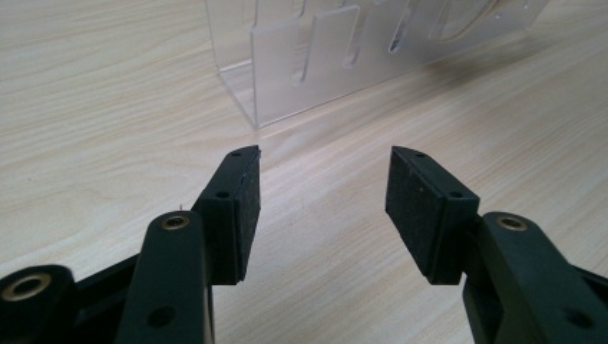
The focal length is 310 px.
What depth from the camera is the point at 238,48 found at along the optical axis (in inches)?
8.62

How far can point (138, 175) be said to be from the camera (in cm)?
17.3

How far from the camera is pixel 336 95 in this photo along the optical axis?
0.22 m

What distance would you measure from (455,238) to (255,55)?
0.403 ft

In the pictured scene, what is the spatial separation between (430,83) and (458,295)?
0.16 meters

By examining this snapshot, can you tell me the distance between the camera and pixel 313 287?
148 mm

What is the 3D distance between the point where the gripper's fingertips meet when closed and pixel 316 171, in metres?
0.07

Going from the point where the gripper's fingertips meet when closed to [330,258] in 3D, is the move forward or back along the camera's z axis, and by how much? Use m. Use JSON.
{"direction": "forward", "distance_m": 0.045}

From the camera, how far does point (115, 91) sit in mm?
208

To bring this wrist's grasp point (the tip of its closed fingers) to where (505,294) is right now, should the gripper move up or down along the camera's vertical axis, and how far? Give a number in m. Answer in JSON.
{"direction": "down", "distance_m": 0.021}

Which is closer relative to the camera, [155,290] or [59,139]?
[155,290]

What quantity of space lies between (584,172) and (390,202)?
0.18m

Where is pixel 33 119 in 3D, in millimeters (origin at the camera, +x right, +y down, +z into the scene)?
(-165, -32, 189)

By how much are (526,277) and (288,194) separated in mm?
129

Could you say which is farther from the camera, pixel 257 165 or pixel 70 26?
pixel 70 26

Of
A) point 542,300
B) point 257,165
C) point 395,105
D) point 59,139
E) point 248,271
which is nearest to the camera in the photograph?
point 542,300

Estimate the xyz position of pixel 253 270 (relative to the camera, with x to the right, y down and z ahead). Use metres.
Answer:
(-0.025, 0.047, 0.150)

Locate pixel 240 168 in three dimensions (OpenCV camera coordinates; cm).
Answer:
(-1.9, -0.1, 9.4)

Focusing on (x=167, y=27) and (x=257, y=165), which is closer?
(x=257, y=165)

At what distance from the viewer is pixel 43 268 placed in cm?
6.0

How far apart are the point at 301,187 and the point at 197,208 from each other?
0.338 ft

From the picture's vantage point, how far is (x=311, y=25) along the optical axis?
16.0 centimetres

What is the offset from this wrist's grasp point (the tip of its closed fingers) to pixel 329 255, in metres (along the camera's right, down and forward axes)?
(0.003, 0.040, 0.046)

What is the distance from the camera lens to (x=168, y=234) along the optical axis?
0.07 metres

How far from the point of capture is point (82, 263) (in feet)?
0.47

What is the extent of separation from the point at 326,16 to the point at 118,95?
14.6 centimetres

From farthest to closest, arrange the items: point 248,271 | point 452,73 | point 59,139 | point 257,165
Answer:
point 452,73 → point 59,139 → point 248,271 → point 257,165
